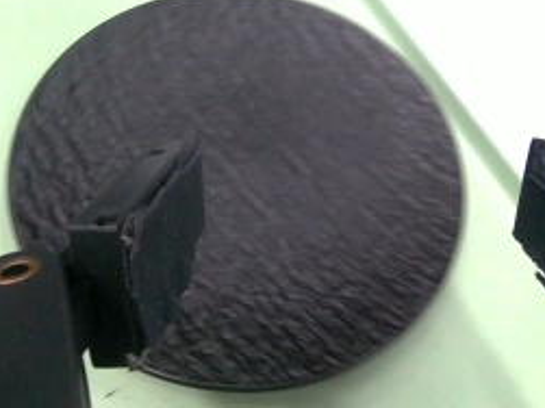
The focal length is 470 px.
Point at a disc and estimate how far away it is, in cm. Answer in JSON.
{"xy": [239, 68], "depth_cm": 25.4}
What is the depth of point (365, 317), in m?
0.20
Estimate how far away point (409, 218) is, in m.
0.23
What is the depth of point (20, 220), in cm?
19.2
